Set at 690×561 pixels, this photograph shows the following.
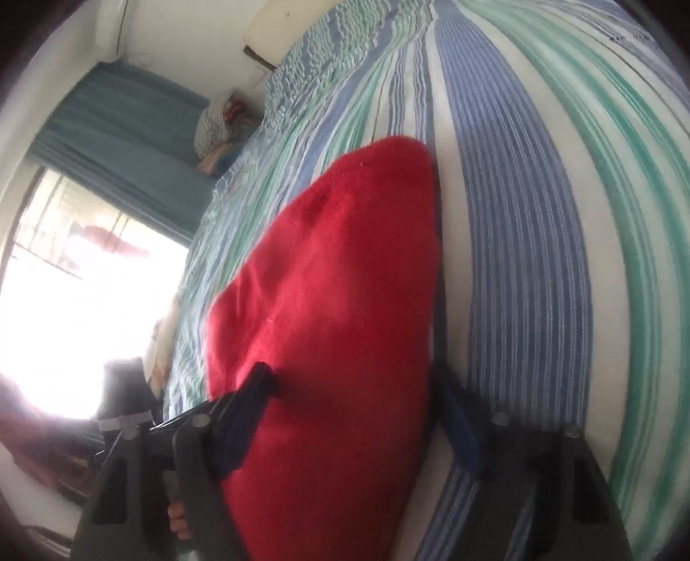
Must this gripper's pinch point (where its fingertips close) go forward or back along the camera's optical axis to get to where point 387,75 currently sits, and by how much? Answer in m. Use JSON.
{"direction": "forward", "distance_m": 0.091}

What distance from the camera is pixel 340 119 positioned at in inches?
10.31

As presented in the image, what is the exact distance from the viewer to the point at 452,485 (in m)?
0.068

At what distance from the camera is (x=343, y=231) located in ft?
0.342

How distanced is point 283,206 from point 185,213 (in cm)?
169.3

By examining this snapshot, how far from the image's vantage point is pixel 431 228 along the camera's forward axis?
10.5cm

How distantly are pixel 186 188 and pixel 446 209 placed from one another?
194.8 centimetres

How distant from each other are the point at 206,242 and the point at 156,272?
4.951ft

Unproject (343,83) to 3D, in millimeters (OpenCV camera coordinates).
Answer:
(-8, -383, 369)

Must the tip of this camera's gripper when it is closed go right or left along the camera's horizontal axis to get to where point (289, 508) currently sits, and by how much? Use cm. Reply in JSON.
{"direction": "left", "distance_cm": 2.3}

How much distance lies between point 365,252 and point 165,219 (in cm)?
190.8

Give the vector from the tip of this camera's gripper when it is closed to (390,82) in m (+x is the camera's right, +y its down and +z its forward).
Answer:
(0.042, -0.255, 0.077)

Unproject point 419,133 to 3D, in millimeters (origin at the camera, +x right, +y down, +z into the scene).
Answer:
(46, -103, 143)

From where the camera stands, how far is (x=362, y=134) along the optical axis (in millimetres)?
198

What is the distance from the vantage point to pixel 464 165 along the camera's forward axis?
4.30 inches

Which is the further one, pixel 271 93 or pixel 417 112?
pixel 271 93

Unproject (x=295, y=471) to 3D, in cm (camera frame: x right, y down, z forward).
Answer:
(-1.9, 6.4, 8.0)

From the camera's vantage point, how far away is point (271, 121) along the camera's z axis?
91.6 cm

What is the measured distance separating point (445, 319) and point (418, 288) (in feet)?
0.051

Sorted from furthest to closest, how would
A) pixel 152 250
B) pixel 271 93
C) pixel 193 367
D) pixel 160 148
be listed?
pixel 152 250, pixel 160 148, pixel 271 93, pixel 193 367

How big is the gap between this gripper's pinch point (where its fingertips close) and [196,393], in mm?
286

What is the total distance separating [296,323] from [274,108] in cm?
136.6

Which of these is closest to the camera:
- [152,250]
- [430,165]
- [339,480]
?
[339,480]

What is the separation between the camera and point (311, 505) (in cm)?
7.3

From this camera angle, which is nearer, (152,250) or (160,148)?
(160,148)

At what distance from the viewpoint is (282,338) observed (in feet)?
0.362

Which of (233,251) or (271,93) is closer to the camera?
(233,251)
